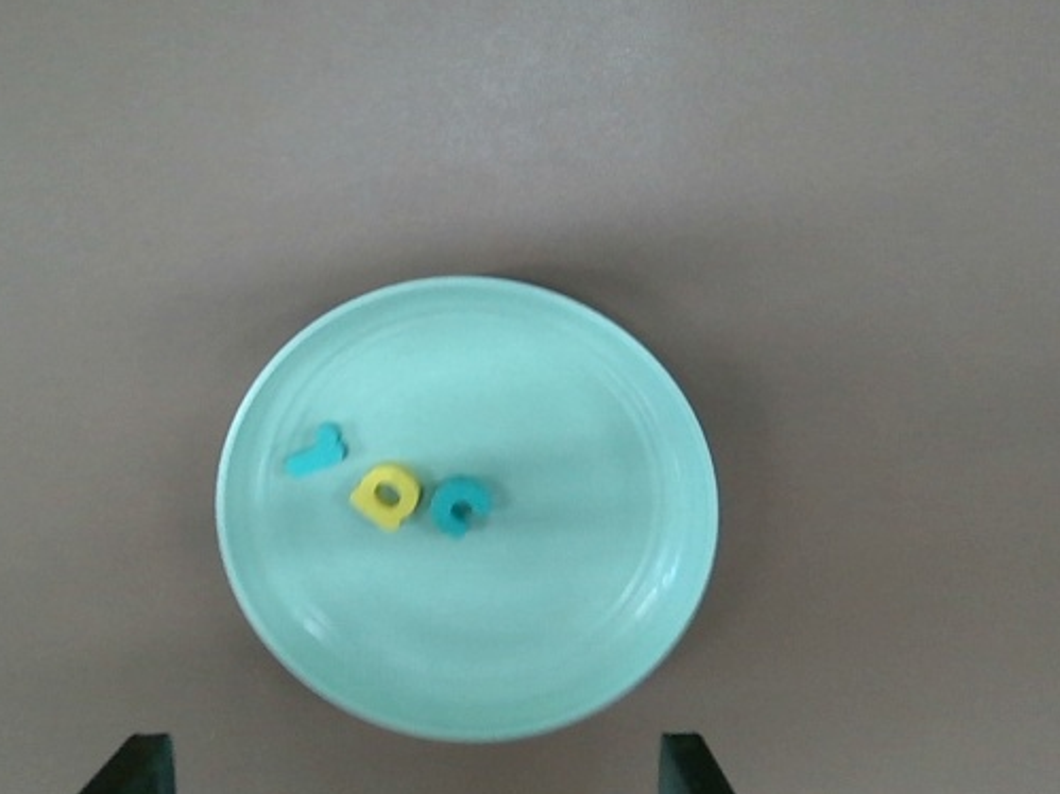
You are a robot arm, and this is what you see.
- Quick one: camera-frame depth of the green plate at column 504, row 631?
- The distance from the camera to the green plate at column 504, row 631 is 0.35 metres.
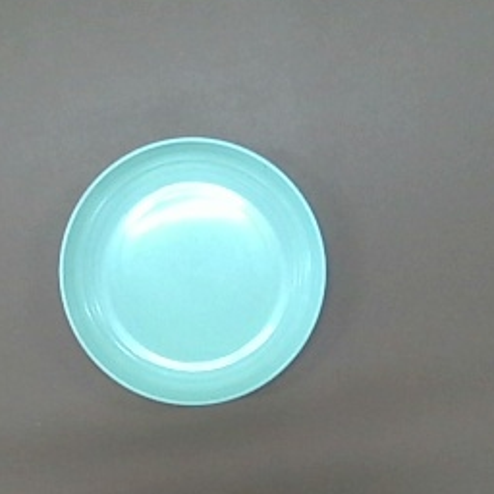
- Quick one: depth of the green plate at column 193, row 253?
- The distance from the camera to the green plate at column 193, row 253 is 0.57 metres.
